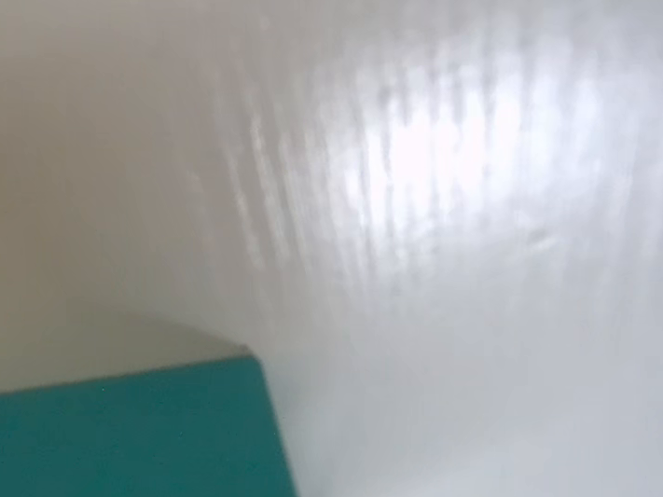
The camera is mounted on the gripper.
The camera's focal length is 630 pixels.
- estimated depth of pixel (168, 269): 7cm
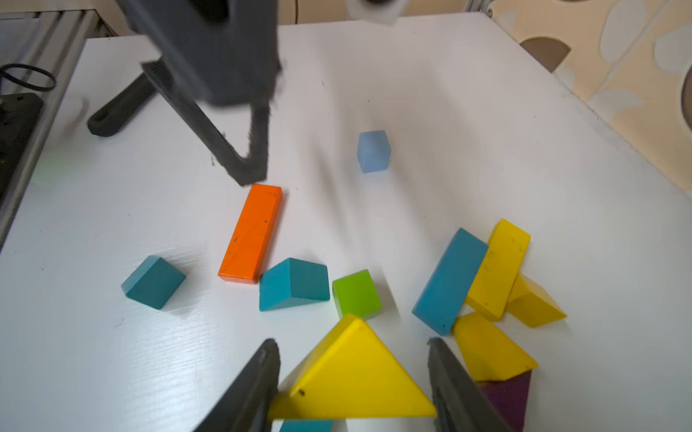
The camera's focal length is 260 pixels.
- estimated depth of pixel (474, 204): 28cm
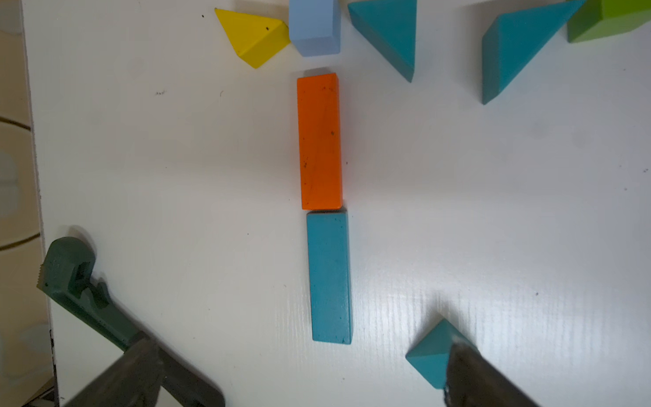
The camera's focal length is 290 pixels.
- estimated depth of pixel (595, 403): 20cm
